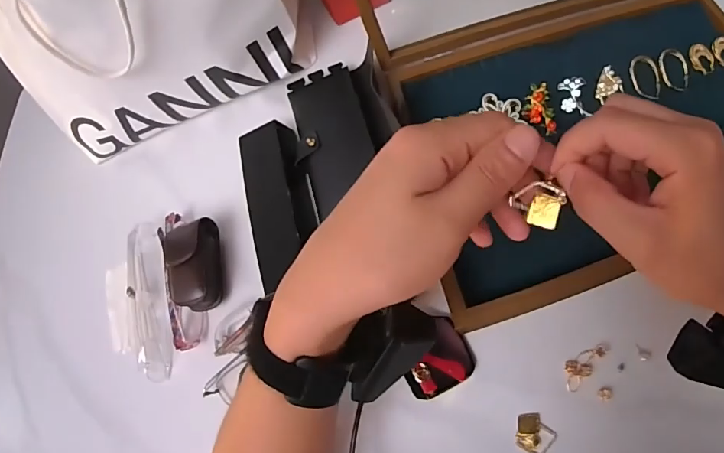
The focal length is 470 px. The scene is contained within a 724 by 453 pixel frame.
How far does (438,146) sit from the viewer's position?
0.202m

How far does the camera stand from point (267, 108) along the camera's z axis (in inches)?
19.44

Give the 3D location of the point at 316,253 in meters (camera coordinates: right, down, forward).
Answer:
(-0.021, 0.013, 0.215)

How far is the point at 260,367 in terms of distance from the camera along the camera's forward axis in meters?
0.228

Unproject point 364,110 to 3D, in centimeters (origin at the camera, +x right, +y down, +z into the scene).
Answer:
(0.1, -10.6, 42.7)

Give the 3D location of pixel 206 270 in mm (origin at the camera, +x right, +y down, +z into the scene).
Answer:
(-145, 43, 417)

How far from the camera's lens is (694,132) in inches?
6.29

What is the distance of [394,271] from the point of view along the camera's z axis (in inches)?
7.74

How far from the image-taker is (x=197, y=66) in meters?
0.445

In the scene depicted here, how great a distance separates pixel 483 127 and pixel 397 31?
318 mm

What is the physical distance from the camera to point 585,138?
7.83 inches

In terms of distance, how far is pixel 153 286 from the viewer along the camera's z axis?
1.550 feet

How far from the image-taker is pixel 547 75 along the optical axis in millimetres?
379
